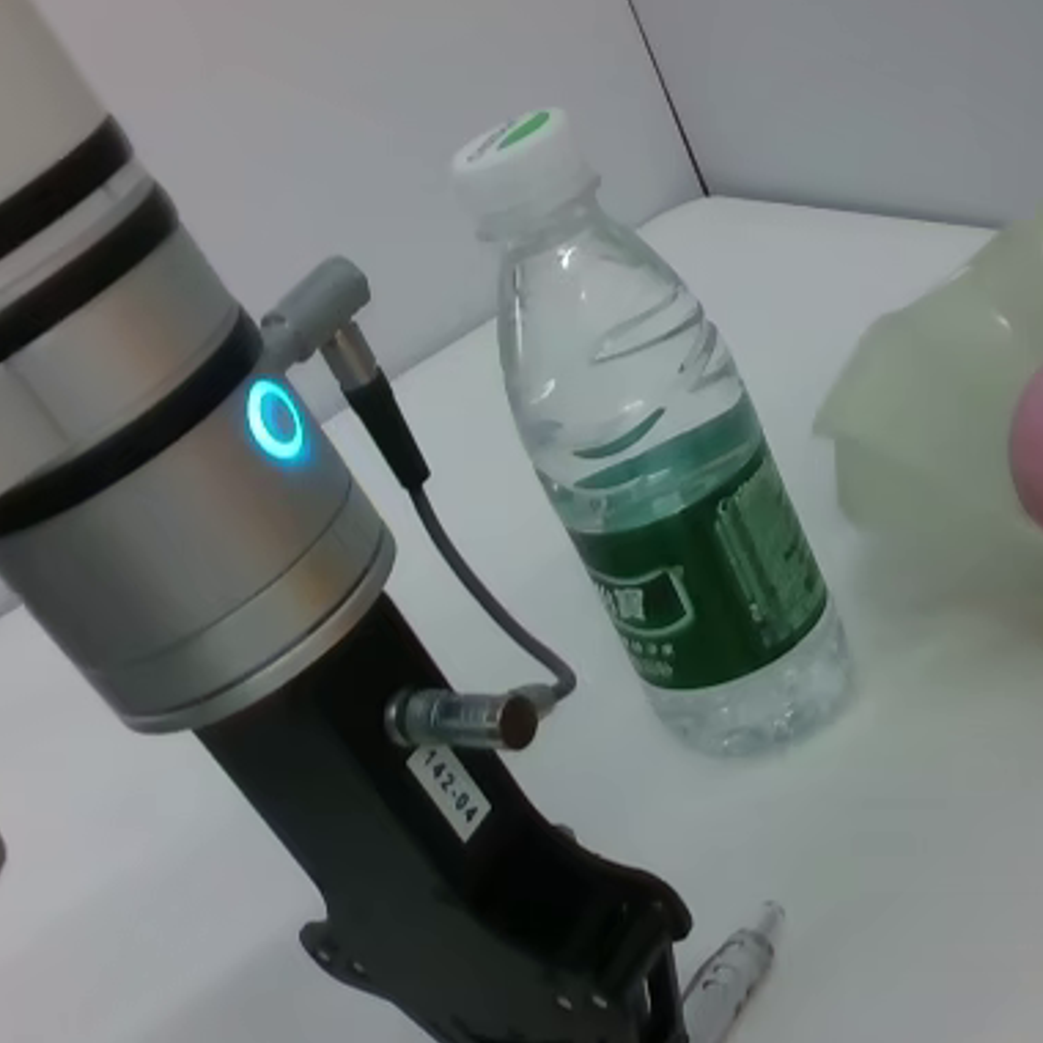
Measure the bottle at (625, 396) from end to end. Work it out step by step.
Physical size: about 18.2 cm
Edge pixels: (508, 122), (775, 745)
Apparent size = sqrt((775 - 508)^2 + (745 - 122)^2) = 678 px
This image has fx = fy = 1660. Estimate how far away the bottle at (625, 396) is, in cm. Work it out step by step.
Distance from the camera = focal length * physical size / apparent size = 1660 * 18.2 / 678 = 44.6 cm
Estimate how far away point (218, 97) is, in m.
0.802
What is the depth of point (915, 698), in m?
0.465
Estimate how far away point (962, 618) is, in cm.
48.7
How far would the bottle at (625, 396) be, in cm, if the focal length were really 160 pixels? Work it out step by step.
Distance from the camera = focal length * physical size / apparent size = 160 * 18.2 / 678 = 4.3 cm
